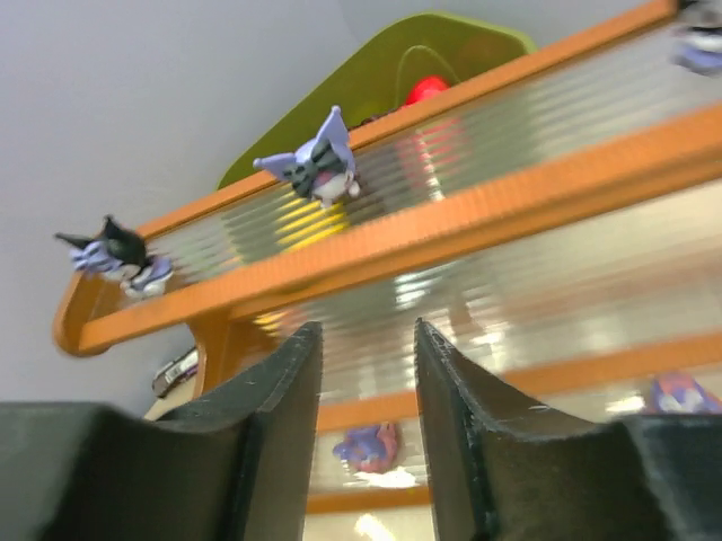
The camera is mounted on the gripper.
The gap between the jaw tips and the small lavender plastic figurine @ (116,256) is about 19.3 centimeters.
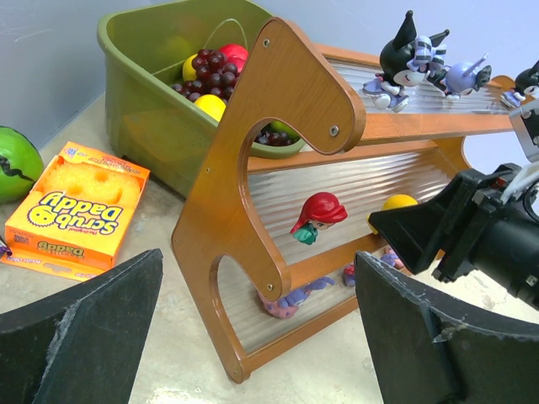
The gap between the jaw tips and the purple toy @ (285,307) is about 26.9 centimeters.
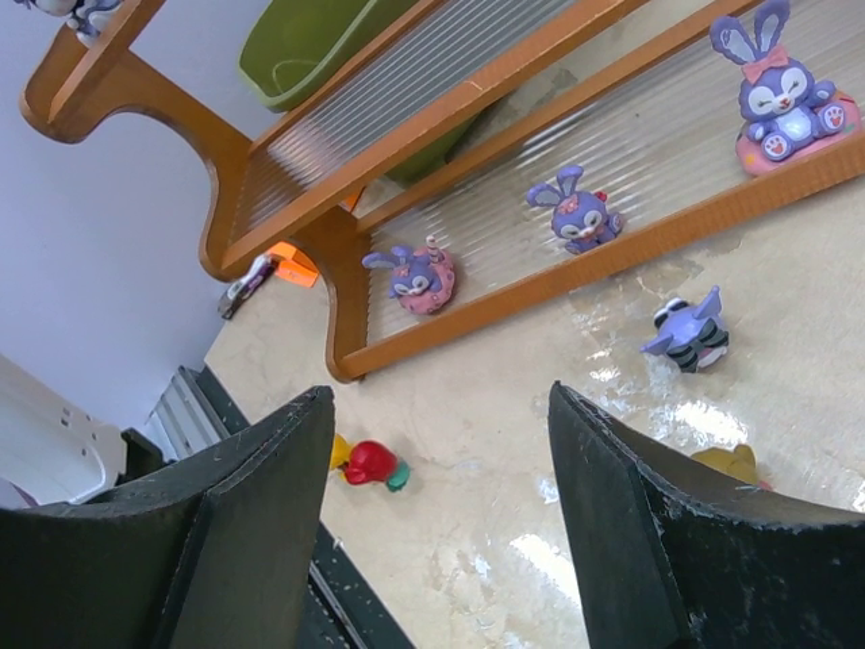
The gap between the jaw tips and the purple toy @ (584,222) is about 24.3 centimeters.
